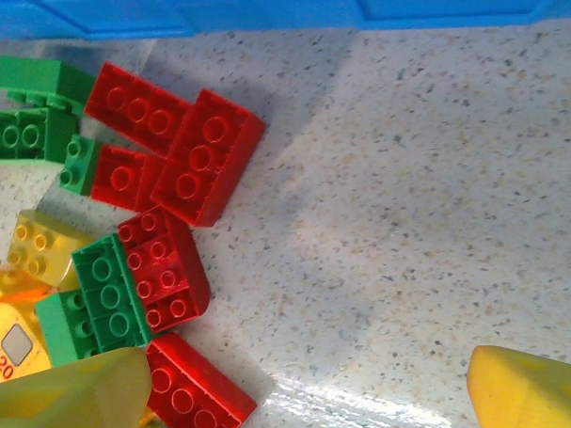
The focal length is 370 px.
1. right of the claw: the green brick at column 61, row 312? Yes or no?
no
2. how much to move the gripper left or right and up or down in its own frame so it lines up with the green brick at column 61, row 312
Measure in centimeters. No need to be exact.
left: 13cm / down: 6cm
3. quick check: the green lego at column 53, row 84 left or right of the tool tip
left
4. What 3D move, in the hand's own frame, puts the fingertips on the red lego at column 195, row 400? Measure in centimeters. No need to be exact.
left: 6cm / down: 9cm / forward: 6cm
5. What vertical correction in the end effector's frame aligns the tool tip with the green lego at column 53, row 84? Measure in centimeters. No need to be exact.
up: 6cm
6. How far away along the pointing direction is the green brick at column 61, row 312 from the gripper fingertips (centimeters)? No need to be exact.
9cm
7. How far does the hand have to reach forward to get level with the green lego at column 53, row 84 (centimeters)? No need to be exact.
15cm
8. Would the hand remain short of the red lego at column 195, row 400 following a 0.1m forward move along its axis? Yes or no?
no
